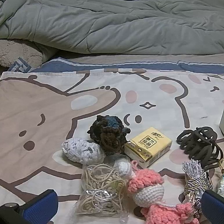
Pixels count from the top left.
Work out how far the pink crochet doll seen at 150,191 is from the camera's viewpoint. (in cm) Maybe 28.9 cm.
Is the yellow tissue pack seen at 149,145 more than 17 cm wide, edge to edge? Nope.
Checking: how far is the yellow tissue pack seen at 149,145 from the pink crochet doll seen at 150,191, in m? 0.109 m
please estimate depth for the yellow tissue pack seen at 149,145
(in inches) Close to 15.0 in.
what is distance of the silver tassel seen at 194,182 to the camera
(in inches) It's roughly 12.6 in from the lens.
